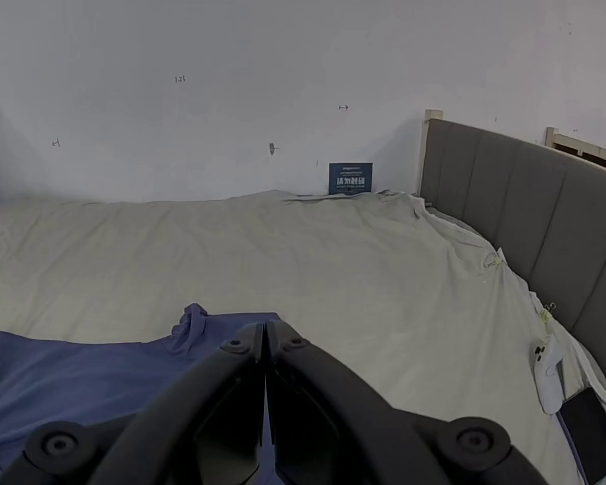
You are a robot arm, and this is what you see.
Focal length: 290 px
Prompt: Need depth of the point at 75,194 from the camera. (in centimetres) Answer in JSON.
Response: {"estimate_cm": 103.6}

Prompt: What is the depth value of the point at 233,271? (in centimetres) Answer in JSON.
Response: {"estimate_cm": 63.0}

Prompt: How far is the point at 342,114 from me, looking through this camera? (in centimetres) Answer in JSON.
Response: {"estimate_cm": 101.7}

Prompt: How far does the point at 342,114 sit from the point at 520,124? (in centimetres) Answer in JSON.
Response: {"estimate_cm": 92.7}

